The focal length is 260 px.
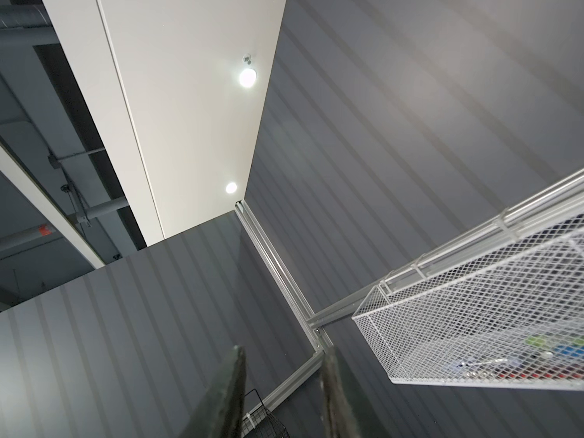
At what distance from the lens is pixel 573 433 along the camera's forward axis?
0.36m

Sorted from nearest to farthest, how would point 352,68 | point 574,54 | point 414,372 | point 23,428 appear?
point 574,54 → point 414,372 → point 352,68 → point 23,428

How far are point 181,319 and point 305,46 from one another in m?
0.74

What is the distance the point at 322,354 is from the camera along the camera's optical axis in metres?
0.82

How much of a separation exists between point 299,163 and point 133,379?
67.3 cm

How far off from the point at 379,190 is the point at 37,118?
2.71 meters

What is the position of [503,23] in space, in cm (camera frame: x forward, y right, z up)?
(25.8, 20.8, 18.0)

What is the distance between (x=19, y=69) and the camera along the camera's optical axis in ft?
5.65

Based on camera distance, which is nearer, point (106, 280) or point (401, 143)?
point (401, 143)

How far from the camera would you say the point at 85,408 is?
630mm

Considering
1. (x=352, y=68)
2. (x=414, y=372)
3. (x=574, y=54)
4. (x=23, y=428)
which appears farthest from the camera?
(x=23, y=428)

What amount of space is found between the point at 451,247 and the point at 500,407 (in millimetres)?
283

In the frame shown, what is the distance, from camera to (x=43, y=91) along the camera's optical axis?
1860mm

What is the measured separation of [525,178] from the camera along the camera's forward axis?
29.4 centimetres

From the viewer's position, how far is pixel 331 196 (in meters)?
0.57

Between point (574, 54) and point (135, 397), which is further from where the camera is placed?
point (135, 397)

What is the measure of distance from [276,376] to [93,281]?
0.59 meters

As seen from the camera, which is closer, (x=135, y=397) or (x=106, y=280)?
(x=135, y=397)

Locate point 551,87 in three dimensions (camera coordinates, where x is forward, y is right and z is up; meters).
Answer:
(0.251, 0.246, 0.117)

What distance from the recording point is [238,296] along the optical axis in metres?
0.85

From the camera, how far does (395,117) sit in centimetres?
38.2

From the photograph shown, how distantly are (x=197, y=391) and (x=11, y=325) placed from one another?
19.58 inches

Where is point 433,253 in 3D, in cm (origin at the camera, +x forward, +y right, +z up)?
(40.3, 21.4, -4.8)
